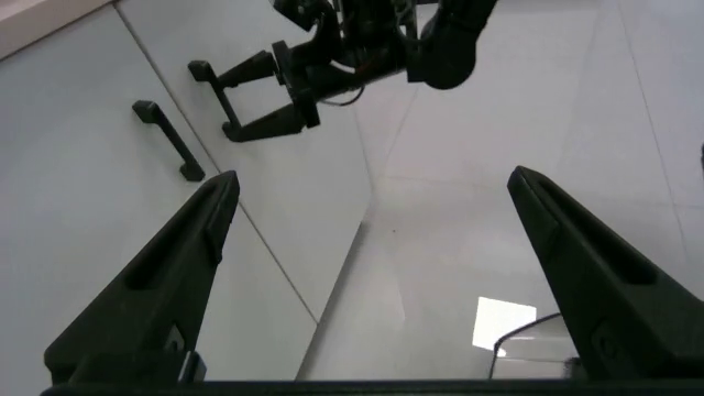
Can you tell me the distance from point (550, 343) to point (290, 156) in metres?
0.62

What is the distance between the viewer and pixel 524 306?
0.81 m

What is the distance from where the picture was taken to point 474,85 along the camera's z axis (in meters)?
1.35

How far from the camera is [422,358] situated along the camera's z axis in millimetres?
789

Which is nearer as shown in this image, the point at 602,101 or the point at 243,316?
the point at 243,316

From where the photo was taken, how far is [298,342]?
685 mm

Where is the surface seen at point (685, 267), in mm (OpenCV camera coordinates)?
(734, 140, 781)

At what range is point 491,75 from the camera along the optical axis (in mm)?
1365

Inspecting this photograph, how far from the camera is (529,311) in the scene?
79.5 cm

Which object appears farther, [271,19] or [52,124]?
[271,19]

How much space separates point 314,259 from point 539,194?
0.62 meters

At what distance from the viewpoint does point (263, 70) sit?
418 millimetres

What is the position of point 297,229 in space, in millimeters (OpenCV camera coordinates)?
(-95, 46, 645)

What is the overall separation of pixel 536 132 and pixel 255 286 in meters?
1.00

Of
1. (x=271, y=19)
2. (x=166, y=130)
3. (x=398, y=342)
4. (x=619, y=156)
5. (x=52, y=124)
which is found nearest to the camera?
(x=52, y=124)

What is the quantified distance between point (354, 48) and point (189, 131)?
210 mm

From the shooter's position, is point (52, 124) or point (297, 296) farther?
point (297, 296)

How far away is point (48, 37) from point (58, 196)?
0.12 m

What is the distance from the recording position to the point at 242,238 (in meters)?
0.51

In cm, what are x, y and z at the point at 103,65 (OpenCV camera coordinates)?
(-22.2, -12.5, 32.2)

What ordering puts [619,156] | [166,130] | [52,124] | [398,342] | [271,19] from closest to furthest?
[52,124], [166,130], [271,19], [398,342], [619,156]

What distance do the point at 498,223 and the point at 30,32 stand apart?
3.137 feet

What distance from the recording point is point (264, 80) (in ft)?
1.72
